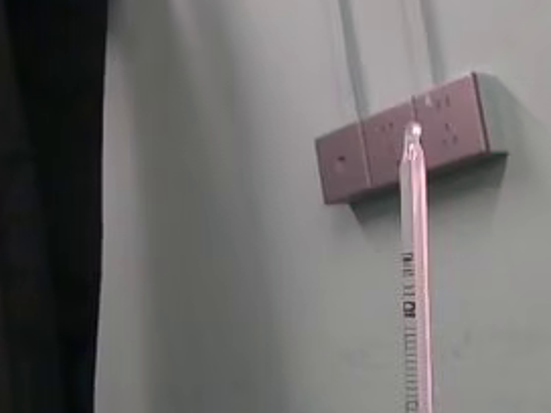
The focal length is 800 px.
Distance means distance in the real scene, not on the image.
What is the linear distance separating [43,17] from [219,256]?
1.703ft

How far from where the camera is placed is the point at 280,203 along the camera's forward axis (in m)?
1.127

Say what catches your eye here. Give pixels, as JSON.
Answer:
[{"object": "rod", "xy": [418, 324]}]

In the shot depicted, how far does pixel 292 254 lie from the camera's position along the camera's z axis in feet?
3.618

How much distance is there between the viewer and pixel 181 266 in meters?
1.334

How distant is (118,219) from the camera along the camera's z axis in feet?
4.919

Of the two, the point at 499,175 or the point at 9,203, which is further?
the point at 9,203

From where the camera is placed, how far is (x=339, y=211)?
103.0 cm

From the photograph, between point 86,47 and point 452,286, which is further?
point 86,47

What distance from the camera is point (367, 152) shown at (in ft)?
3.057

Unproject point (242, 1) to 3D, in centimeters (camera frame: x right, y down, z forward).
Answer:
(-4.9, -30.8, 119.7)

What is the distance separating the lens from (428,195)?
0.907m

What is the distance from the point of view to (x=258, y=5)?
45.84 inches

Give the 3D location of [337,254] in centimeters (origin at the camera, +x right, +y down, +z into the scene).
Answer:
(8.1, 6.1, 103.4)

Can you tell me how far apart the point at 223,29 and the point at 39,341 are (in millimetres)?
525

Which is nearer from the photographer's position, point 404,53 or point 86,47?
point 404,53

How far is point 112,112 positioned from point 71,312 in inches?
15.68

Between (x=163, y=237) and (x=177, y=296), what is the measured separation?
4.14 inches
